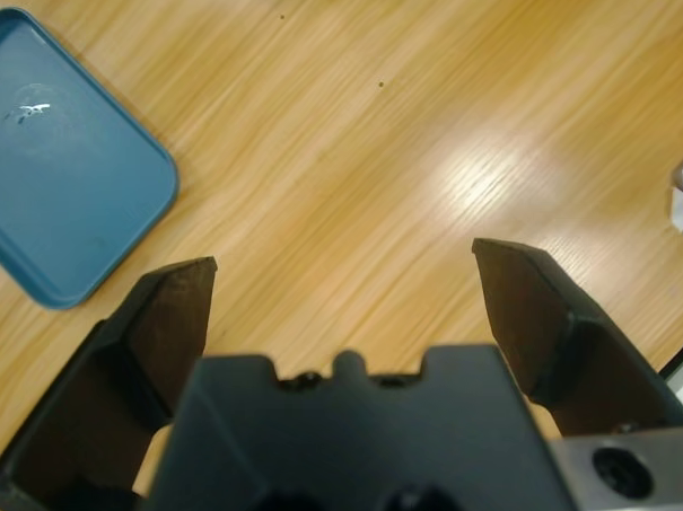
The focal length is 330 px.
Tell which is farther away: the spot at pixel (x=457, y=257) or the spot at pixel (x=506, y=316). The spot at pixel (x=457, y=257).
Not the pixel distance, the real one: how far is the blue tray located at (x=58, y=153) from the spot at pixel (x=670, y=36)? ~520 mm.
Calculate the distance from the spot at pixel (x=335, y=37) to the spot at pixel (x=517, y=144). ~170 mm.
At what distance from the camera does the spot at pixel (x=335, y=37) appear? ~282 mm.
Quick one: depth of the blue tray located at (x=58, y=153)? ~293 mm.
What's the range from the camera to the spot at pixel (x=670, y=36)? ~266 mm.
